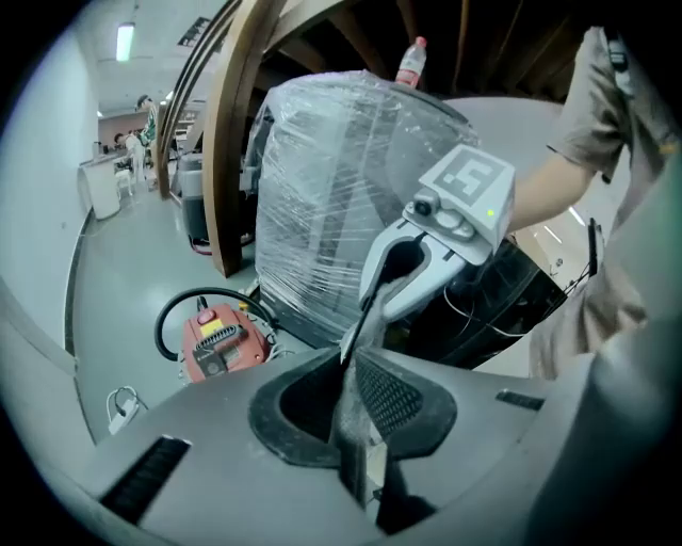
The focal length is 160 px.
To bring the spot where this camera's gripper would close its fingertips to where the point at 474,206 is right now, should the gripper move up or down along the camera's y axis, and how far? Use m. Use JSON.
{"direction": "up", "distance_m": 0.109}

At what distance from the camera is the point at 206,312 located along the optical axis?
359mm

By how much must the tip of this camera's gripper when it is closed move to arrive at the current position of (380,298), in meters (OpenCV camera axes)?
(0.029, -0.027, 0.044)

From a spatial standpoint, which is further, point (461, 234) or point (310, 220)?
point (310, 220)

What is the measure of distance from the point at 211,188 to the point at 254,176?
26.5 cm

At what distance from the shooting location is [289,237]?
0.491 meters

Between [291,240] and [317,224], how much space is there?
11.4 cm

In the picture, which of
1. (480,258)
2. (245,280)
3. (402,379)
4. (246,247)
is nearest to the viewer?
(402,379)

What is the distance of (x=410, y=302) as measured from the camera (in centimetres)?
13.6

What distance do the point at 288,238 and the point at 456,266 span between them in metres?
0.473

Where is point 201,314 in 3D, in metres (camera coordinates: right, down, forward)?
(-0.393, 0.119, 0.354)

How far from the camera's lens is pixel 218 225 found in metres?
0.710

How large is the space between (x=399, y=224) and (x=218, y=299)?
3.158ft

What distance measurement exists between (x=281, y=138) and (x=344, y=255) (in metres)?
0.365

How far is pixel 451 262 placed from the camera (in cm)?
13.1

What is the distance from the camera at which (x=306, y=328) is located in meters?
0.708

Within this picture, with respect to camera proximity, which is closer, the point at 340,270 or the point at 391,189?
the point at 391,189

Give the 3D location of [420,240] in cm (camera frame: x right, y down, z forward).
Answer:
(8.1, -3.2, 16.0)

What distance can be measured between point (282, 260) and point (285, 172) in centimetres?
29.2

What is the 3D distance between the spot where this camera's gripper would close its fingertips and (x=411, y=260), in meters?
0.119

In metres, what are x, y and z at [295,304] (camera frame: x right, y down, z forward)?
(-0.198, 0.138, 0.643)

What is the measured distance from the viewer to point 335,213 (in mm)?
402

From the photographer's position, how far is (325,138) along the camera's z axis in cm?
31.0

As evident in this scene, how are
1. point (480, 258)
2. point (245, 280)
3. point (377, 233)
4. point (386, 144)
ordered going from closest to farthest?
point (480, 258) → point (386, 144) → point (377, 233) → point (245, 280)

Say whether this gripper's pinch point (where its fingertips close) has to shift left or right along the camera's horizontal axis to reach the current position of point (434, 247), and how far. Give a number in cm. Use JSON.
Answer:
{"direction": "right", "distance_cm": 8.0}

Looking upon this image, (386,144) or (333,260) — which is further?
(333,260)

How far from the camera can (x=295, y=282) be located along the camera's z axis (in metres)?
0.574
